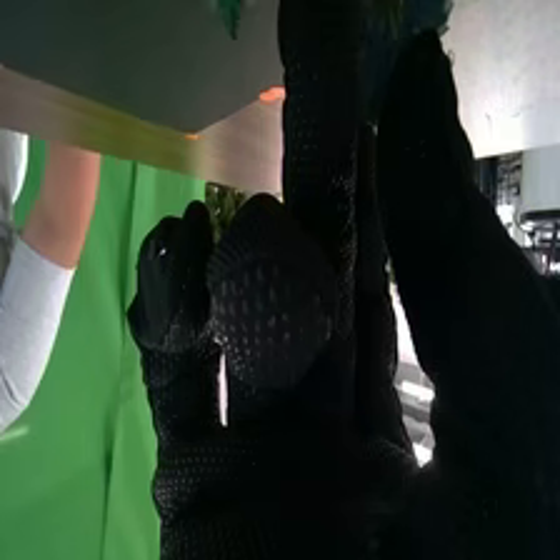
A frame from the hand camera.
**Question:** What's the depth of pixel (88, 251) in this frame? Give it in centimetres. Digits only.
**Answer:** 86.9

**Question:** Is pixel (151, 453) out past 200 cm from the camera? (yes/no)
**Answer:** no

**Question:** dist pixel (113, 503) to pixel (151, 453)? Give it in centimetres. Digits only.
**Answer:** 15.2

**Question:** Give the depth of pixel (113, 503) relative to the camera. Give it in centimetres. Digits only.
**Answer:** 101.1

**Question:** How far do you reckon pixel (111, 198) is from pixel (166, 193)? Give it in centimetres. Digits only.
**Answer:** 17.2

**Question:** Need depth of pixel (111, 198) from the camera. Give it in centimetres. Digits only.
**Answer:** 89.1

